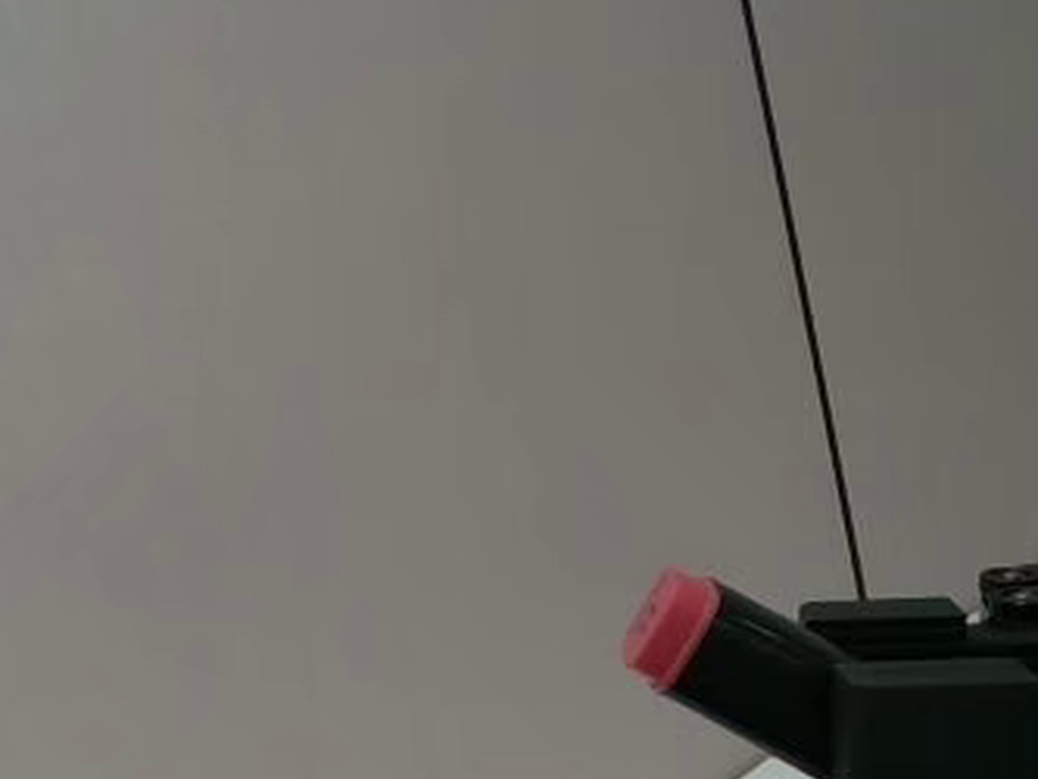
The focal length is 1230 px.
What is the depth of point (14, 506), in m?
0.33
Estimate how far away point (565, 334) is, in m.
0.41
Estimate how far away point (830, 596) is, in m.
0.49
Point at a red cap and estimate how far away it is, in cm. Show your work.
Position in the image: (684, 599)
Edges: (643, 671), (699, 578)
Span in the image = √((699 − 643)² + (671 − 578)²) = 109 px
Real span ≈ 1.2 cm
Distance = focal length × real span / span in the image = 1230 × 1.2 / 109 = 13.5 cm
